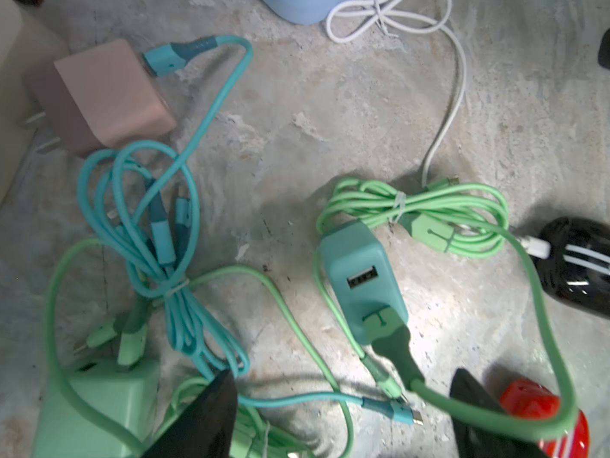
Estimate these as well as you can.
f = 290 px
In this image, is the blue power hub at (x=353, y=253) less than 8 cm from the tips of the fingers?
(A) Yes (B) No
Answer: (A)
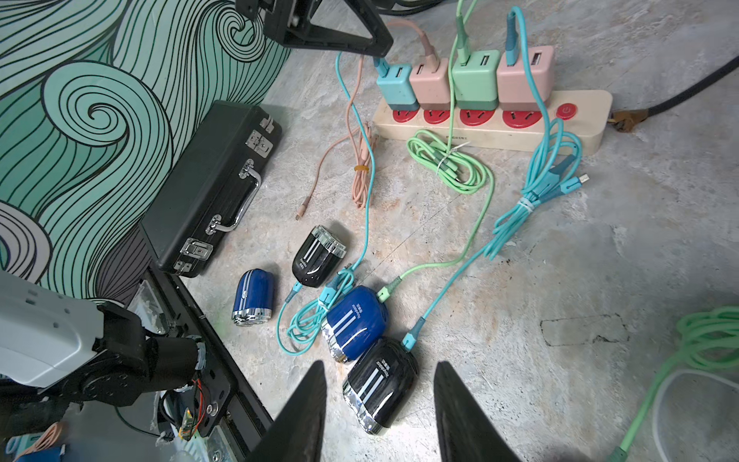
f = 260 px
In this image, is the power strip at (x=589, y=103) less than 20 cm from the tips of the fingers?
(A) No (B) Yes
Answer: (A)
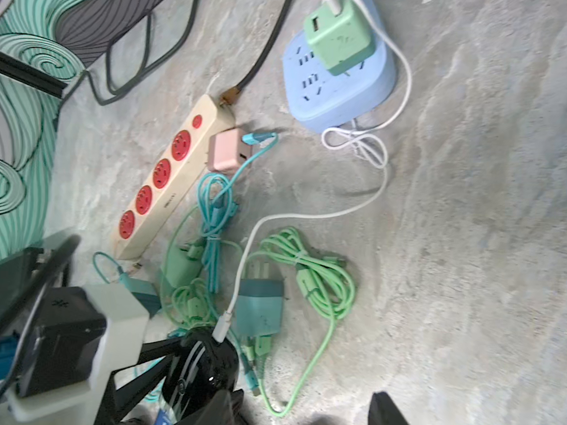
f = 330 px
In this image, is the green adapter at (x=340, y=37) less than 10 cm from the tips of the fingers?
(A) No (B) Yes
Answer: (A)
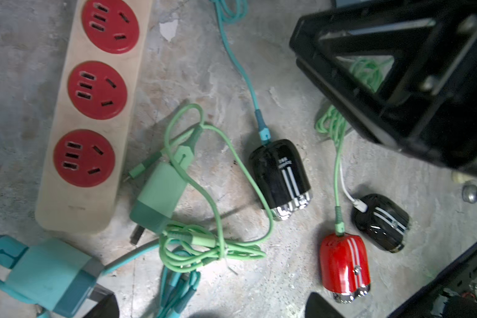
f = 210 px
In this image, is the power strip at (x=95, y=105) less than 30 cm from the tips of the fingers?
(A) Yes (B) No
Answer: (A)
